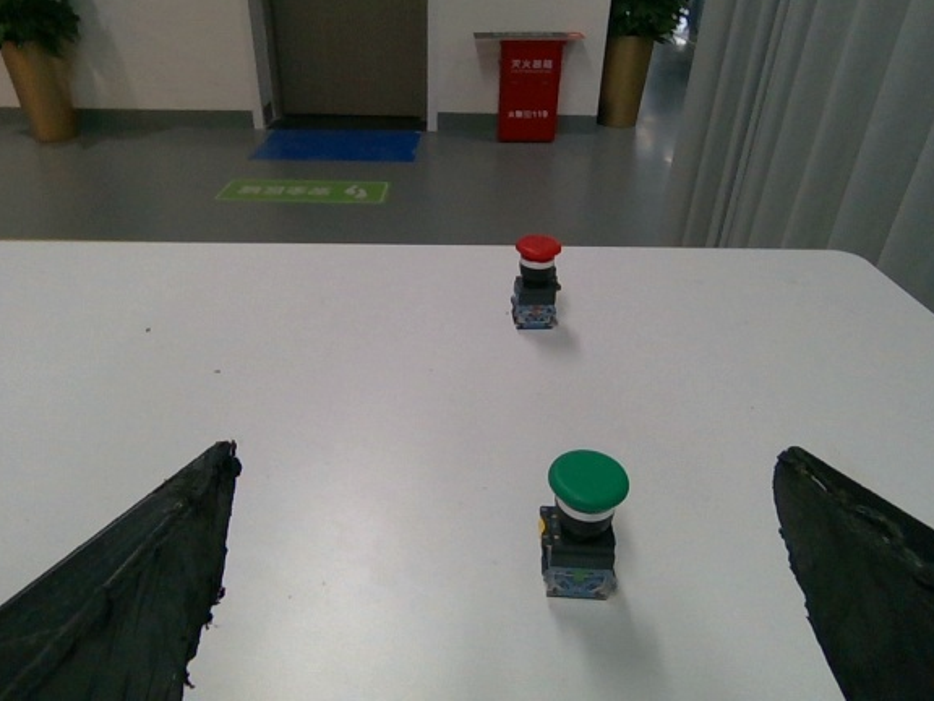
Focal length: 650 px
> Relative to my fingertips, how far to the side is the red button @ (535, 281)?
Options: right: 71 millimetres | left: 71 millimetres
right: 71 millimetres
> How much do the fingers need to go left or right to get in line with the green button @ (584, 524)?
Options: right: 59 millimetres | left: 59 millimetres
right: 59 millimetres
> Question for the scene: gripper goes 300 millimetres ahead in its facing direction — is the green button @ (584, 524) still beyond it?
Options: Yes | No
No
> up or down, tool frame, gripper line to the green button @ (584, 524), how far
Options: down: 163 millimetres | up: 163 millimetres
down: 163 millimetres
